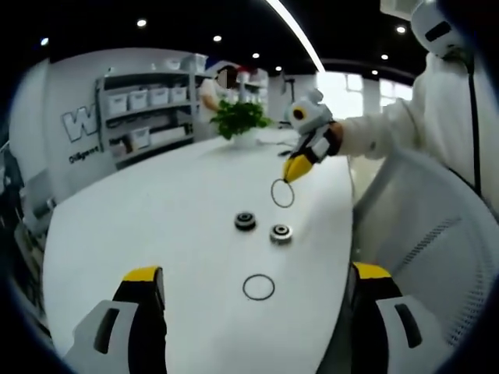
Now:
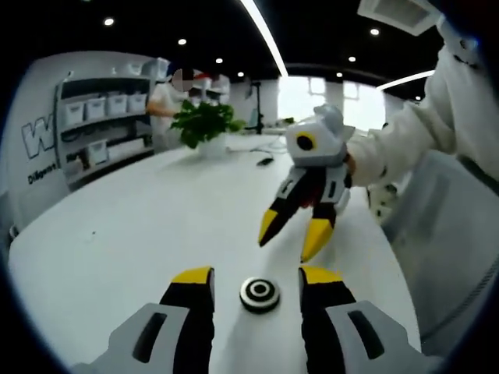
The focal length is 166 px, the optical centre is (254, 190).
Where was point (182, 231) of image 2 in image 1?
[212, 192]
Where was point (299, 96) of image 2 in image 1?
[336, 92]
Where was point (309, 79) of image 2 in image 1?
[346, 76]
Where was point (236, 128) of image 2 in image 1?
[265, 124]
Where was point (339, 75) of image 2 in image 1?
[375, 72]
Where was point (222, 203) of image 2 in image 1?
[242, 179]
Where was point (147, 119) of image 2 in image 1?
[188, 109]
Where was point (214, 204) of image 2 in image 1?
[236, 179]
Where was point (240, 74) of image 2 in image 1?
[278, 68]
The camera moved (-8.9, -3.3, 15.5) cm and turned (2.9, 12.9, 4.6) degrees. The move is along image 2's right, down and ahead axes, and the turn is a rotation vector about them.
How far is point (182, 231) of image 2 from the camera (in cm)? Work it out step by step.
In image 1: (212, 192)
Lens distortion: too large to triangulate
Depth ≈ 27.0 cm
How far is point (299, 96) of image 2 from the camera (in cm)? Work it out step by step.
In image 1: (336, 92)
Lens distortion: too large to triangulate
Depth ≈ 453.5 cm
